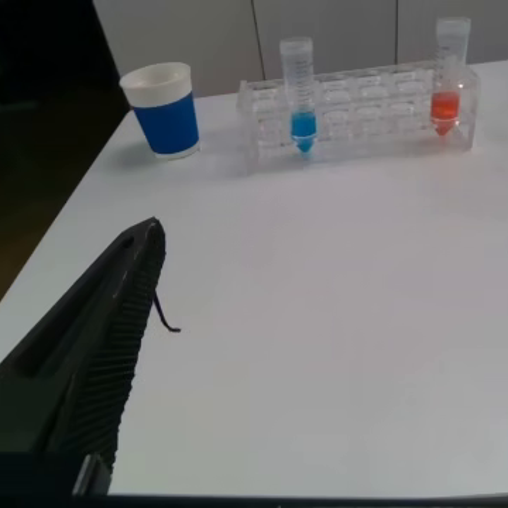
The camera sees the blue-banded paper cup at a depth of four hundred seventy-one millimetres.
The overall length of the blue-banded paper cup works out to one hundred seven millimetres.
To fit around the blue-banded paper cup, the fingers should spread sixty-three millimetres.
